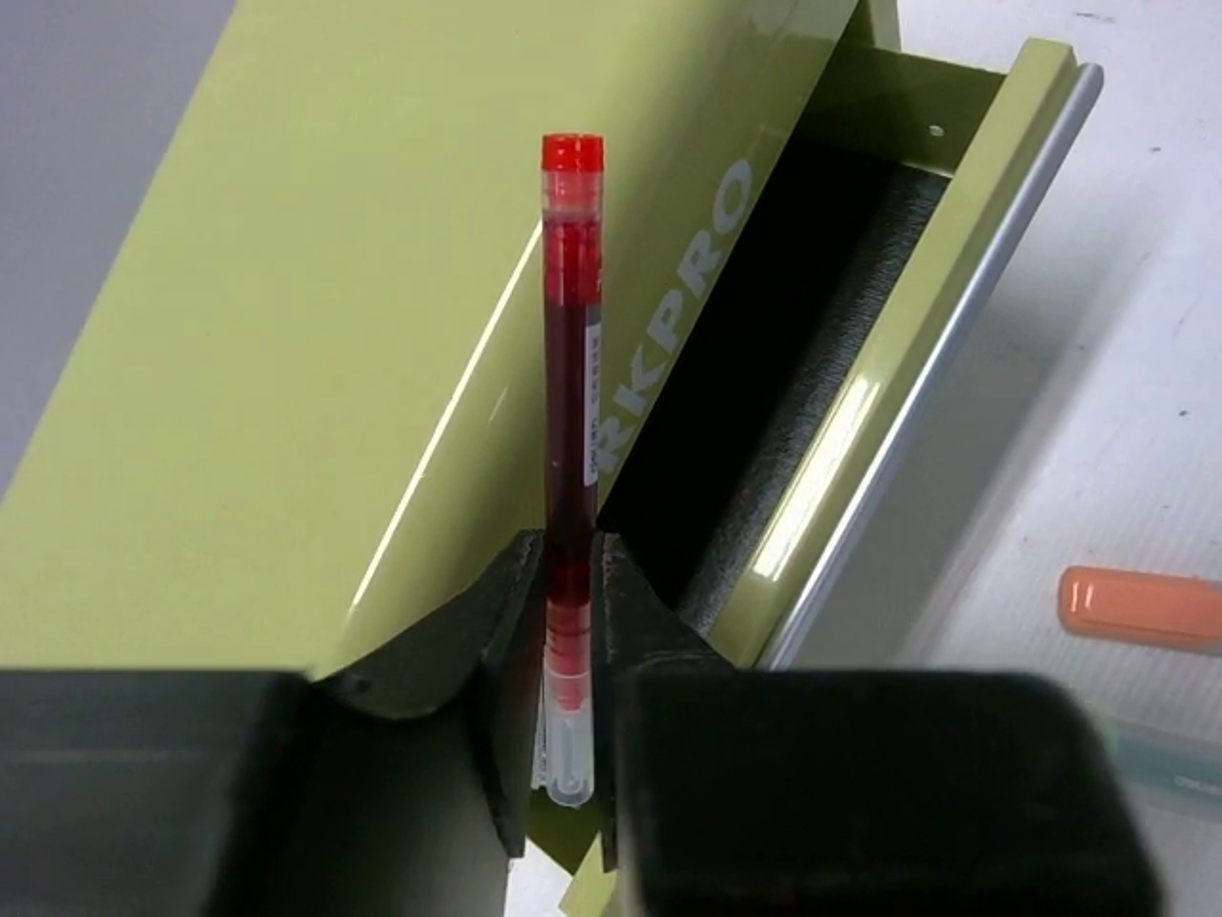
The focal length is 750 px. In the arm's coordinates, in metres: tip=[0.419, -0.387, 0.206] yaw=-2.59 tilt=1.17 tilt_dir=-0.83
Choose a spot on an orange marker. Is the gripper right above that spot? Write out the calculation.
Orange marker: pixel (1152, 610)
Going straight down, the gripper lands at: (707, 587)
Offset right in the image ~ 0.131 m
Offset up in the image ~ -0.006 m
Image right, in the arm's axes = (cos(yaw), sin(yaw)) = (cos(-2.59), sin(-2.59)) = (-0.852, -0.524)
Image up, in the arm's axes = (-sin(yaw), cos(yaw)) = (0.524, -0.852)
Move = offset right * image right + offset up * image up = 0.131 * (-0.852, -0.524) + (-0.006) * (0.524, -0.852) = (-0.115, -0.064) m
Goal = tip + move = (0.419, -0.387) + (-0.115, -0.064) = (0.304, -0.451) m
Length of the move = sqrt((-0.115)**2 + (-0.064)**2) = 0.132 m
Lined up (within 0.02 m)? 0.132 >= 0.02, so no
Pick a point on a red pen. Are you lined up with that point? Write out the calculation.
Red pen: pixel (569, 153)
Going straight down, the gripper lands at: (707, 587)
Offset right in the image ~ 0.025 m (as if seen from straight overhead; perspective puts the point's pixel left of the landing spot)
Offset up in the image ~ 0.049 m
Image right, in the arm's axes = (cos(yaw), sin(yaw)) = (cos(-2.59), sin(-2.59)) = (-0.852, -0.524)
Image up, in the arm's axes = (-sin(yaw), cos(yaw)) = (0.524, -0.852)
Move = offset right * image right + offset up * image up = 0.025 * (-0.852, -0.524) + 0.049 * (0.524, -0.852) = (0.004, -0.055) m
Goal = tip + move = (0.419, -0.387) + (0.004, -0.055) = (0.423, -0.442) m
Length of the move = sqrt(0.004**2 + (-0.055)**2) = 0.055 m
Lined up (within 0.02 m)? 0.055 >= 0.02, so no
